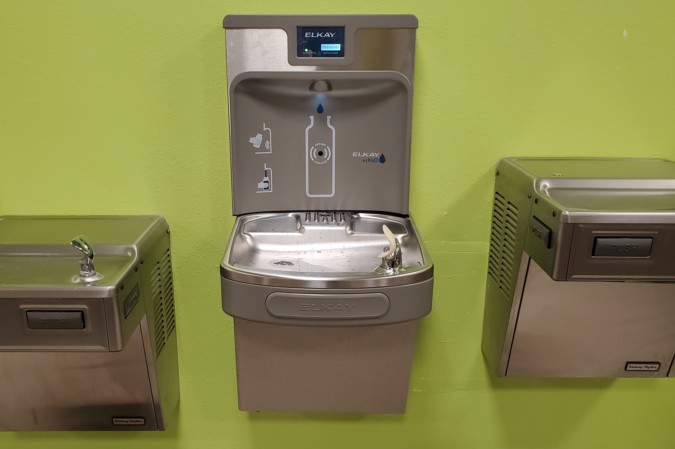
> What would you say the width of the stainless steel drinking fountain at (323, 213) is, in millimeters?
approx. 419 mm
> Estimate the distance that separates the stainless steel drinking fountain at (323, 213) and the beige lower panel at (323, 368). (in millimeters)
approx. 388 mm
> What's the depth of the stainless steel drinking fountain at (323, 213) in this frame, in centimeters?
approx. 202.5 cm
